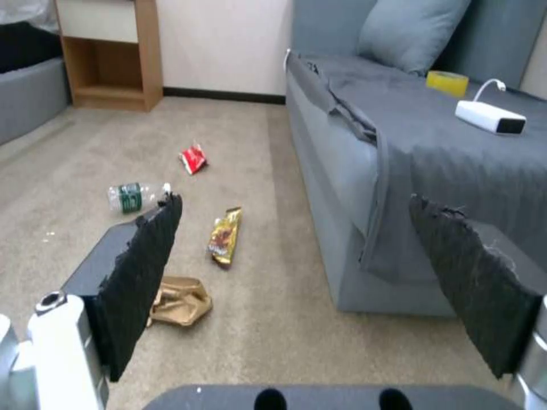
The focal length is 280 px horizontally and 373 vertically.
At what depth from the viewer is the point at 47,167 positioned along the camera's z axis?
100.9cm

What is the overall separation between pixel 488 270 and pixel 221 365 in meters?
0.516

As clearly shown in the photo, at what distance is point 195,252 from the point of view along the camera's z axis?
748 mm

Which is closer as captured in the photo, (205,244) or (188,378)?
(188,378)

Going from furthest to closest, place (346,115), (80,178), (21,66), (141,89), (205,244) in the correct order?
(141,89), (21,66), (80,178), (205,244), (346,115)

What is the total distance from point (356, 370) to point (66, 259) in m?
0.705

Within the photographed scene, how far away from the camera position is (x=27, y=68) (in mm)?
1264

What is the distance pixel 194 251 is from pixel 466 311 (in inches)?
28.15

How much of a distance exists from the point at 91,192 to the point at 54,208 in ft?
0.362

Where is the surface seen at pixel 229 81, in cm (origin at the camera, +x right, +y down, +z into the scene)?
(-30.3, -63.4, 187.8)

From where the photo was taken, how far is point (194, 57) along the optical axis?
181.0 cm

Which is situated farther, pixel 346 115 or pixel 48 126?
pixel 48 126

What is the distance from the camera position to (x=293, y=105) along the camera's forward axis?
128.8 cm

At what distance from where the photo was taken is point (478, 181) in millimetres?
458

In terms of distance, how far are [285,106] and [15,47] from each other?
4.566 feet

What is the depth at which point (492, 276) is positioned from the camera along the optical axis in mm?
82

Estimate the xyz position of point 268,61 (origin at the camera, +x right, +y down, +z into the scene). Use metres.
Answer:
(-0.040, -0.723, 1.847)

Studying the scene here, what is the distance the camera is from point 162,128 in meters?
1.416

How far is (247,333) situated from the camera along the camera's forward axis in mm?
579

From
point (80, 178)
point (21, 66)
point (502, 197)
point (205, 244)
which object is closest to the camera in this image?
point (502, 197)

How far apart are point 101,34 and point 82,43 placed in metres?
0.253

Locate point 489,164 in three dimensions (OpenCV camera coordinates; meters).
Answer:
(0.361, -0.052, 0.463)

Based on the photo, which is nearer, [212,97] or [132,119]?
[132,119]
